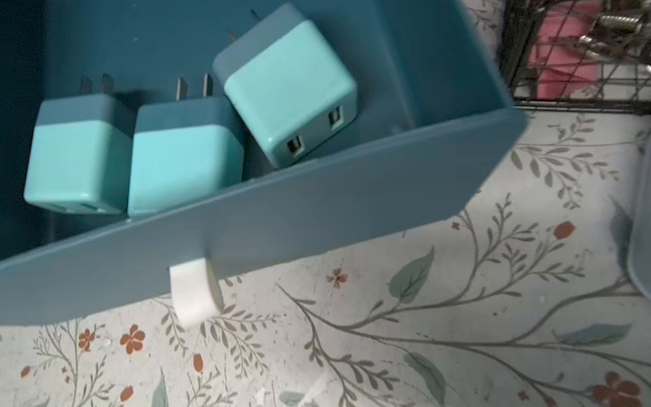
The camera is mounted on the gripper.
(1) Does point (162, 174) or point (473, 57) sit farther from the camera?
Solution: Point (162, 174).
(2) does the open drawer @ (153, 261) sit further than 5 cm away from the lens
(yes/no)
Solution: Yes.
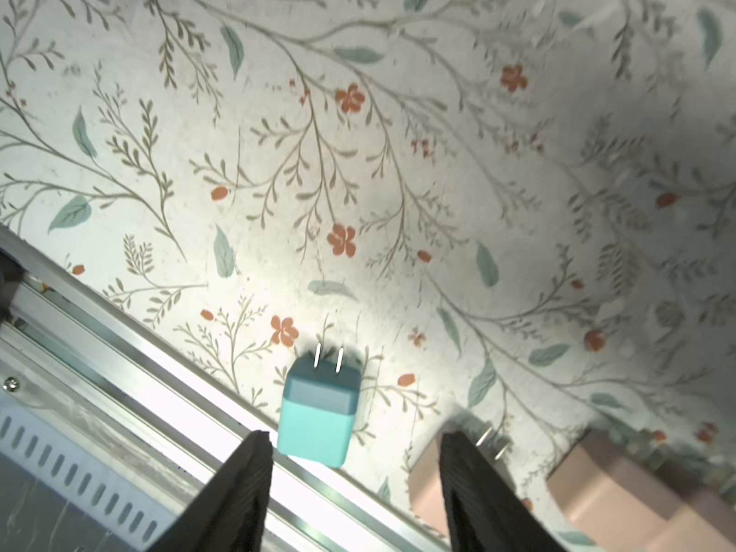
(3) Does point (200, 446) or the light blue-teal plug @ (318, 416) sit farther from the camera?
Solution: Point (200, 446).
(4) does point (588, 238) sit further than 39 cm away from the lens
(yes/no)
Solution: No.
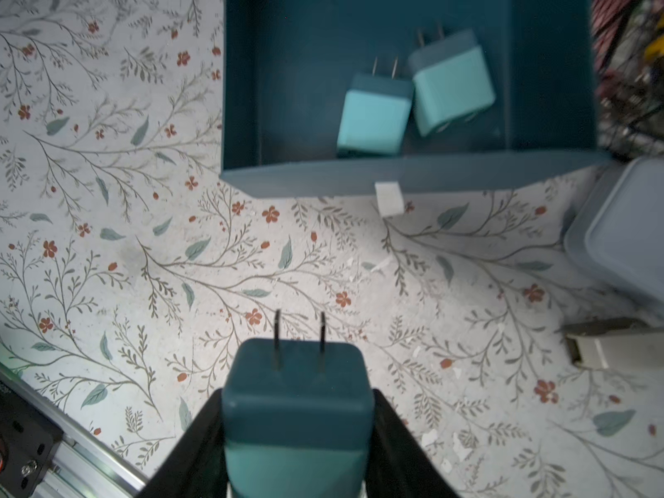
(5) Does point (526, 54) or point (54, 81) sit farther from the camera?
Solution: Point (54, 81).
(6) does point (631, 462) sit further than 14 cm away from the lens
(yes/no)
Solution: Yes.
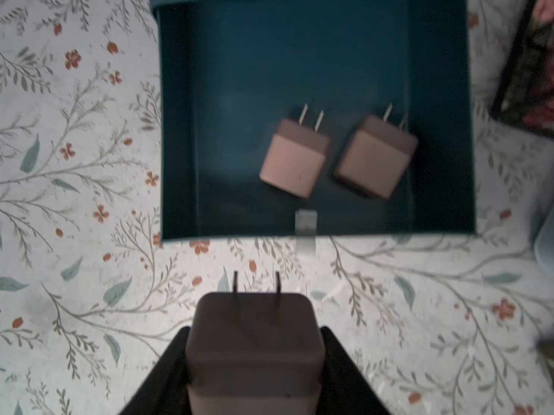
(7) does the bottom drawer @ (313, 55) sit further than 10 cm away from the lens
(yes/no)
Solution: Yes.
